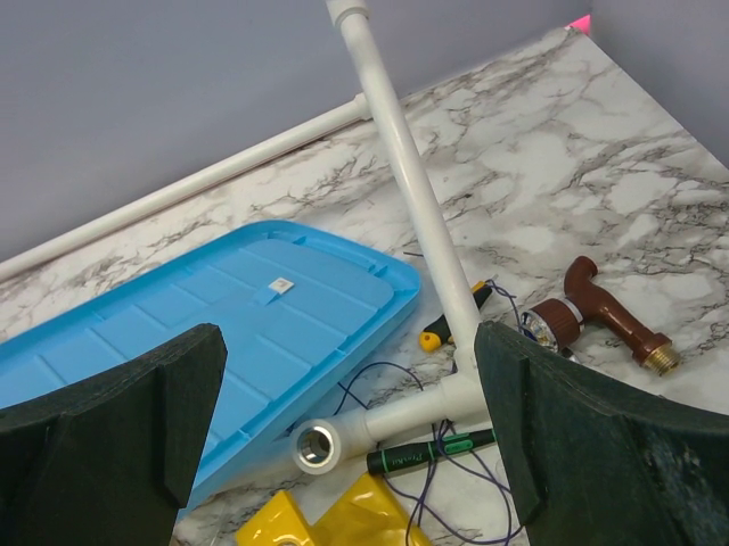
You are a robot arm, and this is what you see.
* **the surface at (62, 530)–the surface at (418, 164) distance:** 33 cm
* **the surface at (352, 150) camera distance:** 57 cm
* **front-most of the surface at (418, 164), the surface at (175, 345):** the surface at (175, 345)
